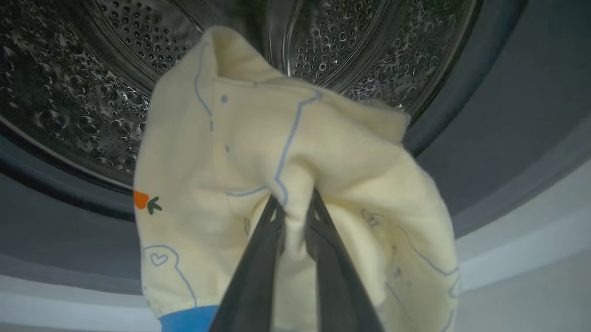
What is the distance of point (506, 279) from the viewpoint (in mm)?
177

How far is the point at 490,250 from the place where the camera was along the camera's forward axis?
0.551 feet

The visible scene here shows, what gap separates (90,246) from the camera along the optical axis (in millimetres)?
164

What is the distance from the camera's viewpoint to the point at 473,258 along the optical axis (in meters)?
0.181

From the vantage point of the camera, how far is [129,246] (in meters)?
0.179

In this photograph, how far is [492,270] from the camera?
0.176 meters

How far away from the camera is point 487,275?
18.2 cm

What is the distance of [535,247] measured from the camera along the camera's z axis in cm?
15.1
